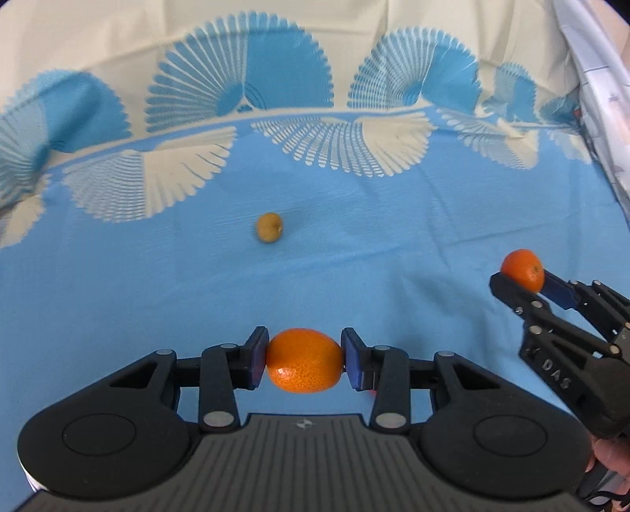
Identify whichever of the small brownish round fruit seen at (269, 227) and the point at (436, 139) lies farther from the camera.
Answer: the point at (436, 139)
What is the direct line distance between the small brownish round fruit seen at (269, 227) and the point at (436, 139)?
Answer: 303 mm
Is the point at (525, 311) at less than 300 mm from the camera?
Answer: yes
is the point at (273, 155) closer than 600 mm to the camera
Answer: yes
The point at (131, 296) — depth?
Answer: 252 mm
